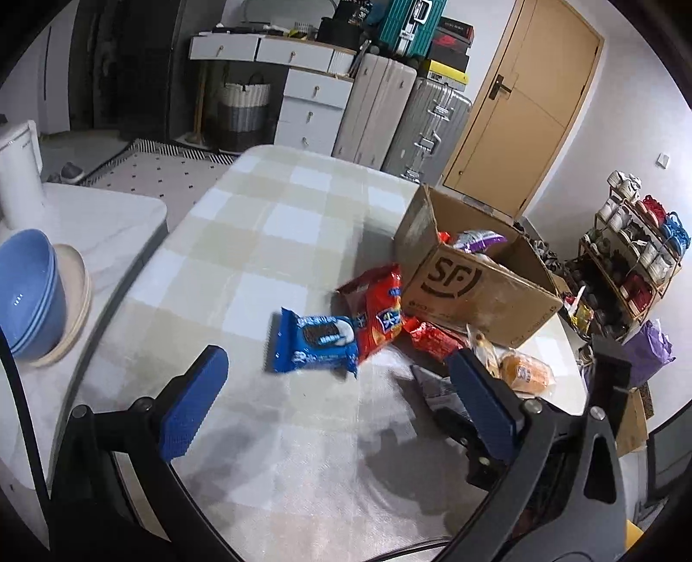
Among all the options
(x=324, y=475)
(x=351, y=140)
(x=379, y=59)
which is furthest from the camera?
(x=351, y=140)

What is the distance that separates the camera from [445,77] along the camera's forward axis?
47.62 inches

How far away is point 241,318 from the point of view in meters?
0.272

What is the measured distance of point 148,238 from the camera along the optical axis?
1.341 ft

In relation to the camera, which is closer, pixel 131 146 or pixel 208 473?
pixel 208 473

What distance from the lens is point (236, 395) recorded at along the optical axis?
21.5 cm

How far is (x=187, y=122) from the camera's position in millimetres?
1483

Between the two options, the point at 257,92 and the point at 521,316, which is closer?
the point at 521,316

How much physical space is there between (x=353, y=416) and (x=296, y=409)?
0.056m

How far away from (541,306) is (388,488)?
28.3 cm

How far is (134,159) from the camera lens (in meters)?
1.266

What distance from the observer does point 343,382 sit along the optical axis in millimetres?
258

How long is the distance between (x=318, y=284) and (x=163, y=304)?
19.3 cm

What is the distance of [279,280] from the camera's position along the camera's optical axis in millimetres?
323

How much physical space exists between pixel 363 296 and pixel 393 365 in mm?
87

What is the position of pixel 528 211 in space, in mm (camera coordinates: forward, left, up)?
(2255, -1925, 704)

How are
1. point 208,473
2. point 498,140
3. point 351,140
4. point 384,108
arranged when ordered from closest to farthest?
point 208,473 → point 384,108 → point 351,140 → point 498,140

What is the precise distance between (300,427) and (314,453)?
0.092 feet

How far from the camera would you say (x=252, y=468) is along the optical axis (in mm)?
174

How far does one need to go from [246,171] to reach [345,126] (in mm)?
1226

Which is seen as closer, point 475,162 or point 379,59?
point 379,59

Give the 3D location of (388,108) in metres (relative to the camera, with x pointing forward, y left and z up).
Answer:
(1.318, -0.255, 1.010)

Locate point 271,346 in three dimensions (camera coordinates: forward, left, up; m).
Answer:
(0.261, 0.076, -0.067)
